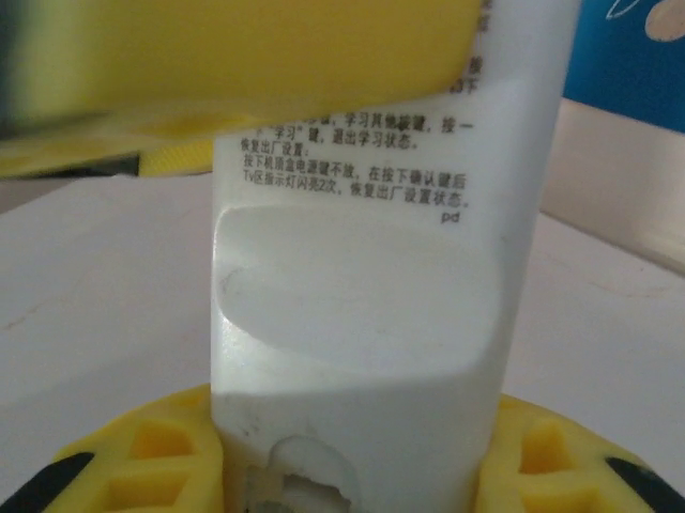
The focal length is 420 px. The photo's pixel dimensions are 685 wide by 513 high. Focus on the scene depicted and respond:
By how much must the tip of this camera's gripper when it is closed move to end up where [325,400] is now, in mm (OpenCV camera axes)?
(-3, -13, -35)

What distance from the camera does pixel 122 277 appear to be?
45.5 centimetres

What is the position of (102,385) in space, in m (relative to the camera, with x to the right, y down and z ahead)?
(-0.210, 0.113, 0.367)

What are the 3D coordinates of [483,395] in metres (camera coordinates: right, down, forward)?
(0.020, 0.020, 0.060)

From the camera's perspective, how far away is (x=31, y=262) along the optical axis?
47.5 centimetres

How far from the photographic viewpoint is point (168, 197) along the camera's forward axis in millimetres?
551

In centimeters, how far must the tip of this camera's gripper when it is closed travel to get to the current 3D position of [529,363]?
32.6

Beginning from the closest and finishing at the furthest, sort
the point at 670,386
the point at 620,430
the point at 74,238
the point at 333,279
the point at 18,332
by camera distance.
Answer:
the point at 333,279 → the point at 620,430 → the point at 670,386 → the point at 18,332 → the point at 74,238

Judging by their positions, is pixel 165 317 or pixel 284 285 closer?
pixel 284 285

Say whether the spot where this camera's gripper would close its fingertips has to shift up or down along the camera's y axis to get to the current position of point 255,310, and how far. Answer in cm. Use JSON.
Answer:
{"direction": "up", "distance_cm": 2.6}

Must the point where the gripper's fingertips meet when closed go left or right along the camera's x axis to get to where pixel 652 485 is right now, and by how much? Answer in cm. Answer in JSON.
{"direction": "right", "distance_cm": 4.1}

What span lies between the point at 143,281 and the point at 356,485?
0.442 metres

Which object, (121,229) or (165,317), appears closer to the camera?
(165,317)

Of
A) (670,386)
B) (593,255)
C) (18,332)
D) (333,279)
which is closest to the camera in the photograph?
(333,279)

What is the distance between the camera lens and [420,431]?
5.9 cm

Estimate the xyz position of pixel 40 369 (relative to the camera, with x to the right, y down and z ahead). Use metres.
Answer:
(-0.274, 0.103, 0.380)

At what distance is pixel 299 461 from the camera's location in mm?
63

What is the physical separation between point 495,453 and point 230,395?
0.042 metres

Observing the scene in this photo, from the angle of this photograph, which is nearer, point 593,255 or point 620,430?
point 620,430

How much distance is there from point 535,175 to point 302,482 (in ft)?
0.185

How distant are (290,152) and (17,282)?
528 mm

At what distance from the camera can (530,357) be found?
373 mm

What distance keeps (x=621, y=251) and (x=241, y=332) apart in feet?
1.673

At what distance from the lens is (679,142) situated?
15.48 inches

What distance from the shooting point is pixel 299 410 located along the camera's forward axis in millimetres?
61

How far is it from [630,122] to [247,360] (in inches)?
19.07

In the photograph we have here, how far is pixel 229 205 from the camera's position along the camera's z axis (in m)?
0.062
